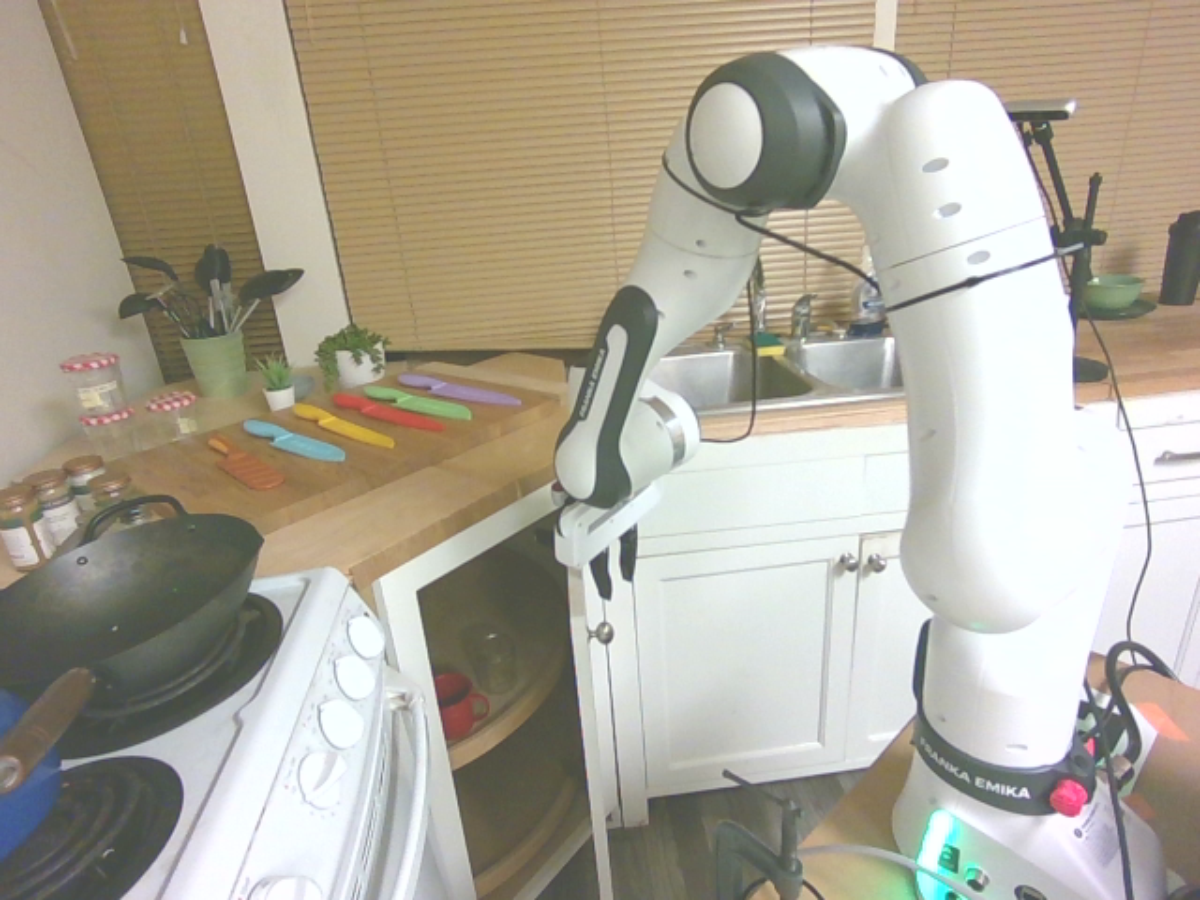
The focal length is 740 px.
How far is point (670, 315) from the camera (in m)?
0.689
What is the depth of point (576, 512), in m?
0.921
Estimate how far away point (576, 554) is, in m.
0.931
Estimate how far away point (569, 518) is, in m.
0.918
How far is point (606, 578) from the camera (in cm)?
101.2
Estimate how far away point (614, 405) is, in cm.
73.5
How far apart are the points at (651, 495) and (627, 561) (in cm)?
10.3
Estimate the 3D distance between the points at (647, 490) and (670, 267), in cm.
41.4
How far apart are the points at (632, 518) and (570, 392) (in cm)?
21.7
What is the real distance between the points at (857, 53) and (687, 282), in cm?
22.2
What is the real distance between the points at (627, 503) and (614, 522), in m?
0.034
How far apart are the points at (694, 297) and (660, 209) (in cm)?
8.5
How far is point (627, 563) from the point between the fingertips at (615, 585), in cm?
3.6
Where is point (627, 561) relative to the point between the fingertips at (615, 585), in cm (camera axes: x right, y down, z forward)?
1.6, -3.5, -0.1
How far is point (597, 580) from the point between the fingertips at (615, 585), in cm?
4.9
